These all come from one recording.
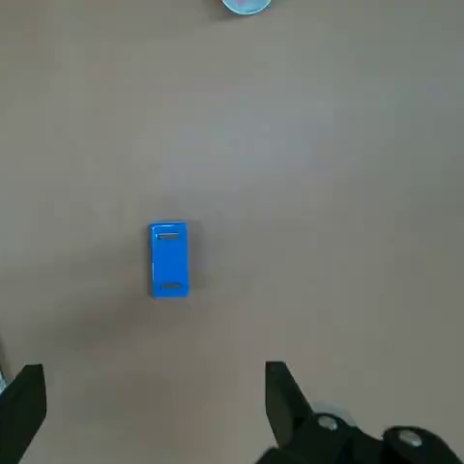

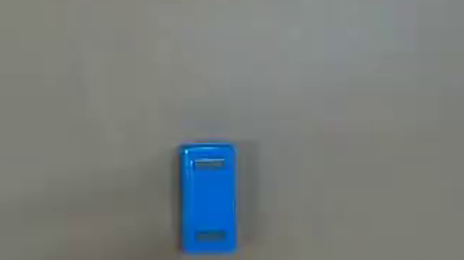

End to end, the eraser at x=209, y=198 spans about 11 centimeters.
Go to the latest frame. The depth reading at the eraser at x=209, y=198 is 55 centimeters.
